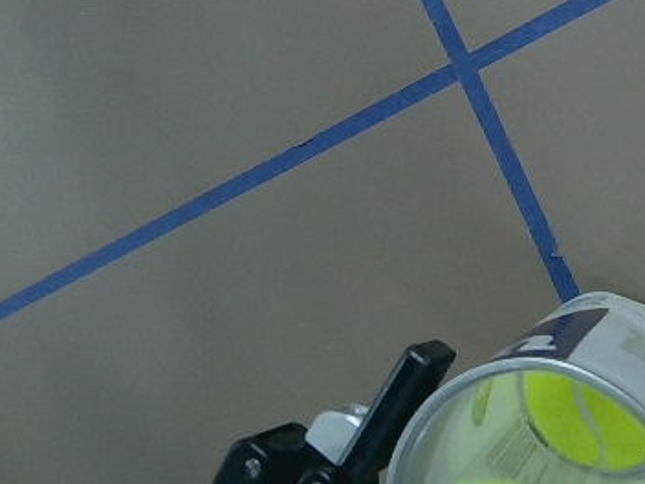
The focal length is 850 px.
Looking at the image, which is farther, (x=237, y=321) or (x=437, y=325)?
(x=237, y=321)

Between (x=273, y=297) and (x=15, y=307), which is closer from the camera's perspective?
(x=273, y=297)

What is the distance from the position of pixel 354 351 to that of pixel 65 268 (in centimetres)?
18.4

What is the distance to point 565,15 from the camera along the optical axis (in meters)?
0.390

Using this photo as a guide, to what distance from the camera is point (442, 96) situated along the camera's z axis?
0.417 metres

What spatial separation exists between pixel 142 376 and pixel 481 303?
201 mm

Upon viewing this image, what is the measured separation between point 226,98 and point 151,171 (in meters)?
0.062

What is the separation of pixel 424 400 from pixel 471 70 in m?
0.222

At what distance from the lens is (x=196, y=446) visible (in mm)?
485

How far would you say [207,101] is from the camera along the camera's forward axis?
1.543 feet

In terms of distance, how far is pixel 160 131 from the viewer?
483 millimetres

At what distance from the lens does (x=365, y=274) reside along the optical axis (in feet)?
1.443

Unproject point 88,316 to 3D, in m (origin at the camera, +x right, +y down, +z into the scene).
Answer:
(-0.133, 0.042, 0.508)

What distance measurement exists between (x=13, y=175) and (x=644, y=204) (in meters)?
0.362

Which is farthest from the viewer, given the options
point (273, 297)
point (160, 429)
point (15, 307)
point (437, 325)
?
point (15, 307)

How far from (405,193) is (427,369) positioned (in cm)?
20.4

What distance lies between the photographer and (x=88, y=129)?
50.2 centimetres

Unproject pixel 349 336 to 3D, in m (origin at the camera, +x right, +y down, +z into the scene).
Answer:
(0.014, 0.049, 0.445)

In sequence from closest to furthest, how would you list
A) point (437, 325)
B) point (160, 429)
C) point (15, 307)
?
1. point (437, 325)
2. point (160, 429)
3. point (15, 307)

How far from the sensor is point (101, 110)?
49.7 cm

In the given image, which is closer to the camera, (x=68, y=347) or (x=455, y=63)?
(x=455, y=63)

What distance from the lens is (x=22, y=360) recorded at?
20.82 inches

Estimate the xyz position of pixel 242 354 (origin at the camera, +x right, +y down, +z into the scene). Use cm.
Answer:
(-4.2, 6.0, 47.0)
